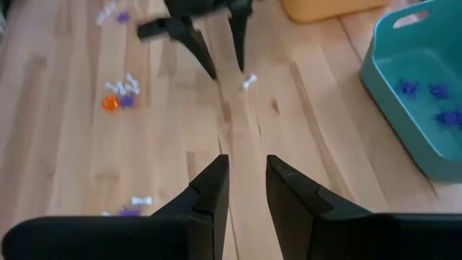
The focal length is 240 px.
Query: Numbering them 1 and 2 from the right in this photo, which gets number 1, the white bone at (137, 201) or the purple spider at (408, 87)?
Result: The purple spider
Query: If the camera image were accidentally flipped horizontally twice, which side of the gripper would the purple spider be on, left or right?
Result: Right
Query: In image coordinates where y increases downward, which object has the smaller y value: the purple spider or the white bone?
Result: The purple spider
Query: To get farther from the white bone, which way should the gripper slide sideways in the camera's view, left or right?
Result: Right
